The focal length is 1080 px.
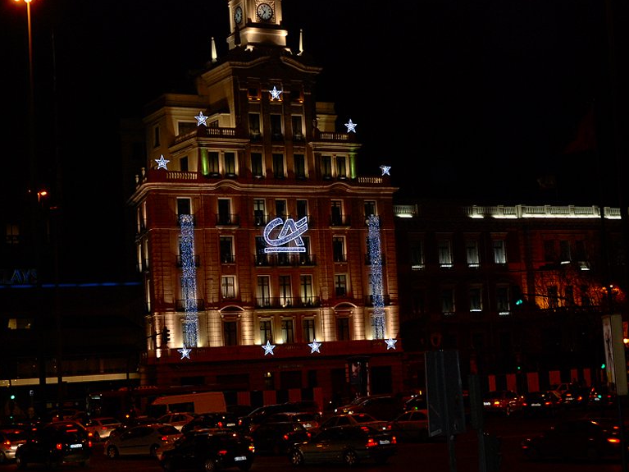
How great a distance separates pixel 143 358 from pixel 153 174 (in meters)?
13.2

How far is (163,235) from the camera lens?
76.8 m

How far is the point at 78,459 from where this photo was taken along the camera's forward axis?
38.7 meters

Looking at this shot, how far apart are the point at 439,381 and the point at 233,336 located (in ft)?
208

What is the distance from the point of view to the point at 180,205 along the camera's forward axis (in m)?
77.7

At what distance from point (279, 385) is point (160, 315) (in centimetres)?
1025

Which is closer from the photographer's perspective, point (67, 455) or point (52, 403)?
point (67, 455)

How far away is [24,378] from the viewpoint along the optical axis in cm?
7734

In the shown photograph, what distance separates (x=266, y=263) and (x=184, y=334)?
8242mm

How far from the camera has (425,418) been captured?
4630cm

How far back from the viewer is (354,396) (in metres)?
75.9

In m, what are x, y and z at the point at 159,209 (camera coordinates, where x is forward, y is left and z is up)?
(76.60, 11.01, 1.86)

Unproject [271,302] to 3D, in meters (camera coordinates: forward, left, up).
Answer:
(79.64, 3.21, -4.90)

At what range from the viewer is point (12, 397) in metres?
61.2

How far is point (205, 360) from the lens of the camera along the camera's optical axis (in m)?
76.1

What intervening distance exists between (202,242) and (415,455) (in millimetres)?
42364

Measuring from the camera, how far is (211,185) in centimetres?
7764

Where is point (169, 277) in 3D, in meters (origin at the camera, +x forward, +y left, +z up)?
(76.84, 10.34, -2.92)

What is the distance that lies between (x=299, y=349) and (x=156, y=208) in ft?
48.5

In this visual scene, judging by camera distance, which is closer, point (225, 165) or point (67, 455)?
point (67, 455)

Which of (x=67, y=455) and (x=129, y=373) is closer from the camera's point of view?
(x=67, y=455)
